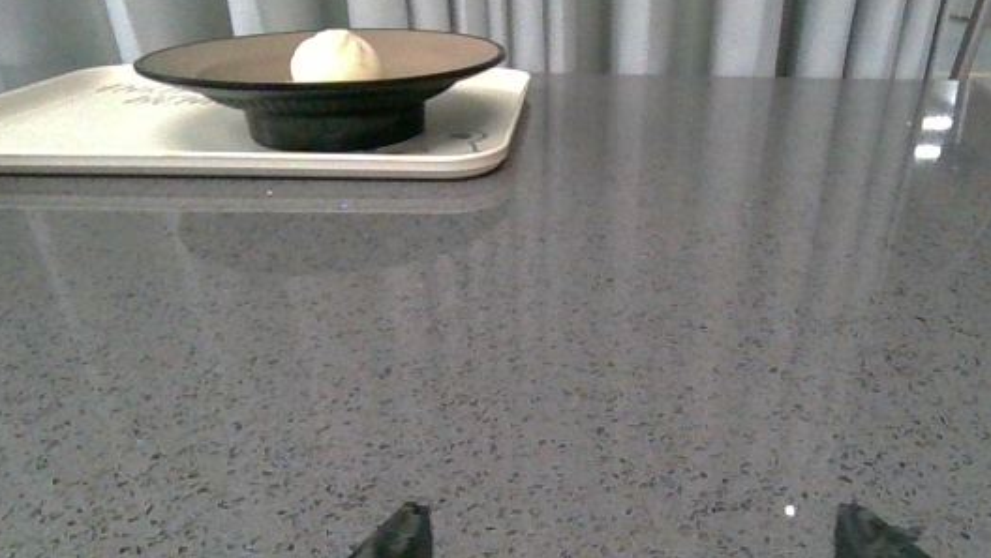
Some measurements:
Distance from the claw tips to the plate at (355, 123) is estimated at 0.39m.
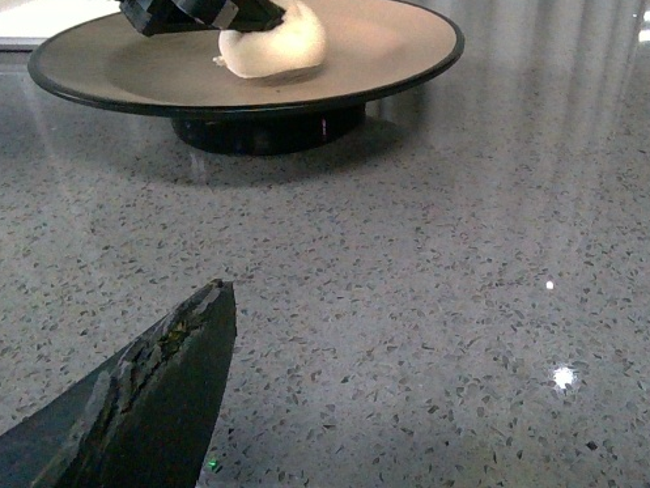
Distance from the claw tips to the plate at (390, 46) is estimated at 0.25m.
